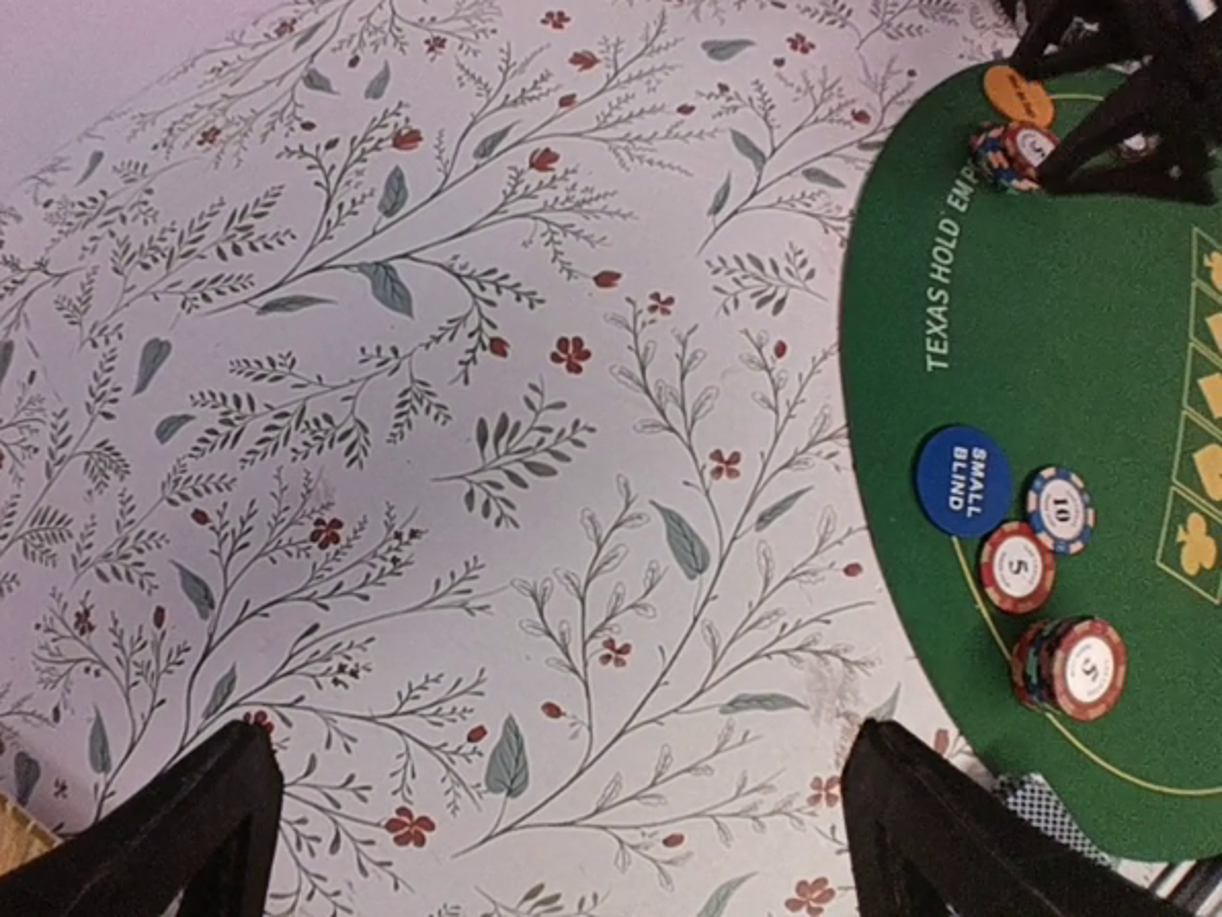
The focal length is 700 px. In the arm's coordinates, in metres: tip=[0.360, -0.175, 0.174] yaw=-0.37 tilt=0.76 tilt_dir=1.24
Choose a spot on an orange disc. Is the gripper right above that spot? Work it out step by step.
Orange disc: at (1024, 101)
Where the gripper would land: (582, 689)
Offset right in the image ≈ 0.270 m
Offset up in the image ≈ 0.298 m
Image right, in the arm's axes = (cos(yaw), sin(yaw)) = (cos(-0.37), sin(-0.37)) = (0.932, -0.362)
Image up, in the arm's axes = (-sin(yaw), cos(yaw)) = (0.362, 0.932)
Move = offset right × image right + offset up × image up = 0.270 × (0.932, -0.362) + 0.298 × (0.362, 0.932) = (0.360, 0.180) m
New position = tip + move = (0.360, -0.175) + (0.360, 0.180) = (0.720, 0.005) m
Length of the move = √(0.360² + 0.180²) = 0.402 m
Lined up (within 0.02 m)? 0.402 ≥ 0.02, so no
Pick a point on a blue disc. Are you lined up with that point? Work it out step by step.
Blue disc: at (964, 474)
Where the gripper would land: (582, 689)
Offset right in the image ≈ 0.164 m
Offset up in the image ≈ 0.078 m
Image right, in the arm's axes = (cos(yaw), sin(yaw)) = (cos(-0.37), sin(-0.37)) = (0.932, -0.362)
Image up, in the arm's axes = (-sin(yaw), cos(yaw)) = (0.362, 0.932)
Move = offset right × image right + offset up × image up = 0.164 × (0.932, -0.362) + 0.078 × (0.362, 0.932) = (0.181, 0.013) m
New position = tip + move = (0.360, -0.175) + (0.181, 0.013) = (0.541, -0.162) m
Length of the move = √(0.181² + 0.013²) = 0.181 m
Lined up (within 0.02 m)? 0.181 ≥ 0.02, so no
